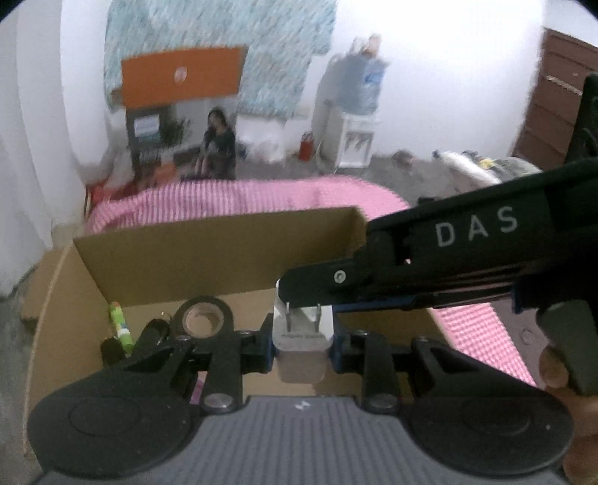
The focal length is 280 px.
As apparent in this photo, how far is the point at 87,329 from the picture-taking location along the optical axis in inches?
8.23

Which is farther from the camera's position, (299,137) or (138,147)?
(299,137)

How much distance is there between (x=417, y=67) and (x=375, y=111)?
0.583 meters

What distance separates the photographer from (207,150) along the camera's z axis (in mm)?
1052

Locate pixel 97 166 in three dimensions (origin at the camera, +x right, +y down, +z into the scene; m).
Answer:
(-1.155, -0.473, 1.190)

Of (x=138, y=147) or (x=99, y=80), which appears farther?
(x=99, y=80)

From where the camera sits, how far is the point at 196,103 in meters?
0.905

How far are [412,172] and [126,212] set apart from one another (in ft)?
6.408

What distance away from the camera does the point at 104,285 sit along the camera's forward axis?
0.864 ft

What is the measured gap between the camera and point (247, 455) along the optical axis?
43mm

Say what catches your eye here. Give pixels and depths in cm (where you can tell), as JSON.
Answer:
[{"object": "water dispenser", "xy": [355, 138]}, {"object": "person", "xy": [221, 146], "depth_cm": 106.6}, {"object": "white charger plug", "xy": [302, 349], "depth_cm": 11.0}, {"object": "green stick", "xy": [120, 327], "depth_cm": 25.6}, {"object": "black tape roll", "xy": [205, 317], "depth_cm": 29.3}, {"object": "open cardboard box", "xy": [224, 254], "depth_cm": 29.7}]

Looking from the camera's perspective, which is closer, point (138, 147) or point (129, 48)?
point (138, 147)

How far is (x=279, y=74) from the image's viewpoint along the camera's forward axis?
1494 millimetres

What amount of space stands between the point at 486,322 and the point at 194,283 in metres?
0.413

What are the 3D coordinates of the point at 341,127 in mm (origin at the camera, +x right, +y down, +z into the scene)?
(235, -784, 1630)

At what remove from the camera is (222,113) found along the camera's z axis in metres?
0.977

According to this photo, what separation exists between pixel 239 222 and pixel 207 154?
935mm

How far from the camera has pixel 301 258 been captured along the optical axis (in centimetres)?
33.6
